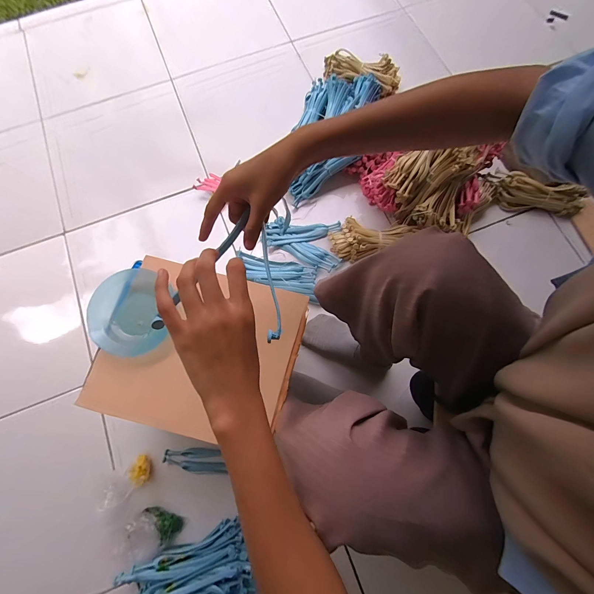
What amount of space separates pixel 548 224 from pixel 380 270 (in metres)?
0.646

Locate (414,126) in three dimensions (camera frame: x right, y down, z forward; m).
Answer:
(0.107, -0.156, 0.266)

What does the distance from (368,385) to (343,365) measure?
77 mm

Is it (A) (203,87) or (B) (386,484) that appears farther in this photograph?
(A) (203,87)

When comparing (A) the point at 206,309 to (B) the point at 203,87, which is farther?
(B) the point at 203,87

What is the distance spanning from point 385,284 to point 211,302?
192 millimetres

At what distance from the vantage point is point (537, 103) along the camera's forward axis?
0.226 meters

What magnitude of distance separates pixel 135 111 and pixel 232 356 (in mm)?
991

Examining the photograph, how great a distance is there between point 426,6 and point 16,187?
4.662ft

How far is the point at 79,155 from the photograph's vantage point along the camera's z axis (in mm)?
885

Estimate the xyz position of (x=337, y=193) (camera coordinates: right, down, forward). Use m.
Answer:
(0.120, -0.306, 0.862)

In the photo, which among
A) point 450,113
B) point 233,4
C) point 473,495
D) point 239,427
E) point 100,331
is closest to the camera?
point 239,427

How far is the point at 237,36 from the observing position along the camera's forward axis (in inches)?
40.62

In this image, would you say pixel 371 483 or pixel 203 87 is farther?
pixel 203 87

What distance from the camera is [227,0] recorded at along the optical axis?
3.166 ft

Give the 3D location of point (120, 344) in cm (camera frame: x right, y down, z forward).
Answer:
(-25.7, 6.9, 42.4)

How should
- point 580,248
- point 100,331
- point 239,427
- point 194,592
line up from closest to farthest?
1. point 239,427
2. point 100,331
3. point 194,592
4. point 580,248

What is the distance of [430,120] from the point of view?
0.262 m

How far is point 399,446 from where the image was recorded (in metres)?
0.292

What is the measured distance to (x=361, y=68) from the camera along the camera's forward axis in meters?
0.801

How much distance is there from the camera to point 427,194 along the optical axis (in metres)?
0.660

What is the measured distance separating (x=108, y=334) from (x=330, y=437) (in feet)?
1.146

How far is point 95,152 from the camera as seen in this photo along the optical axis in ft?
2.981
